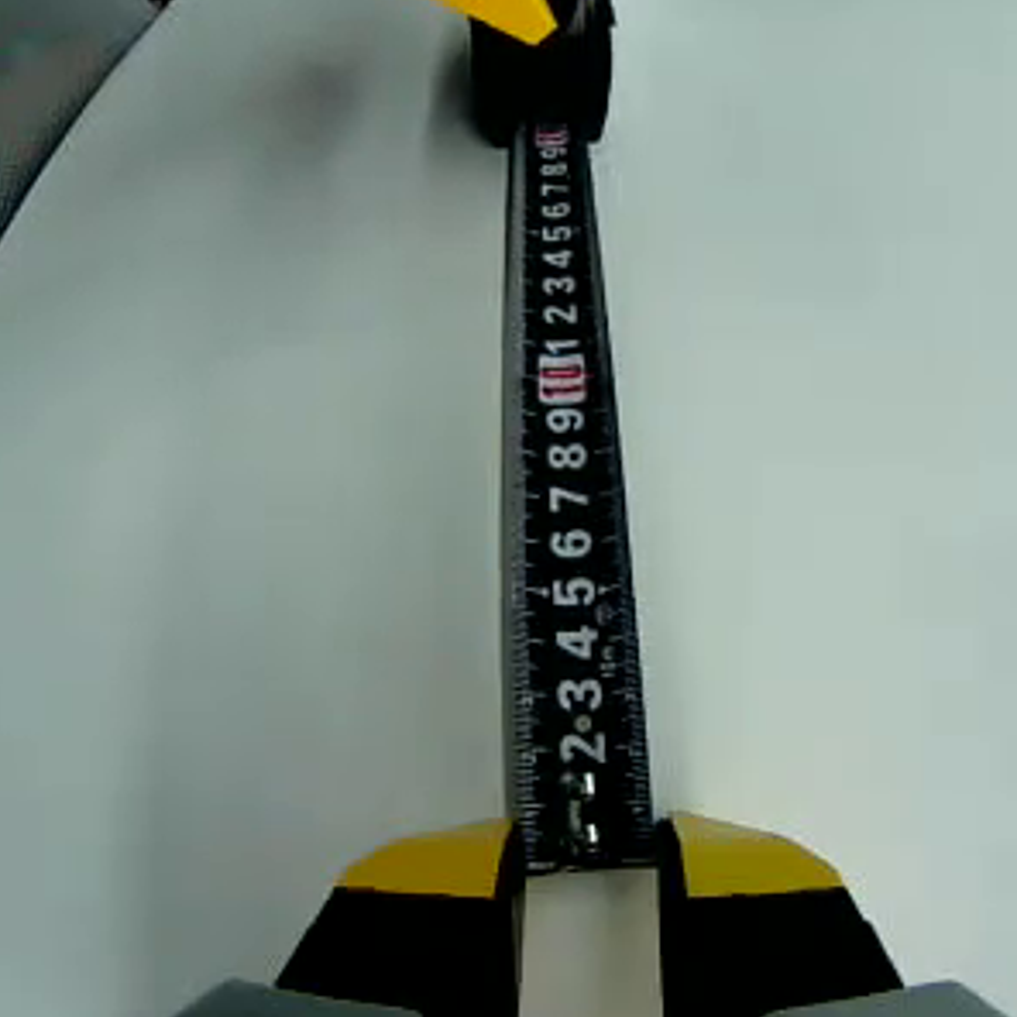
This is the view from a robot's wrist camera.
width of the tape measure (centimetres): 2.2
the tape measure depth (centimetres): 11.3
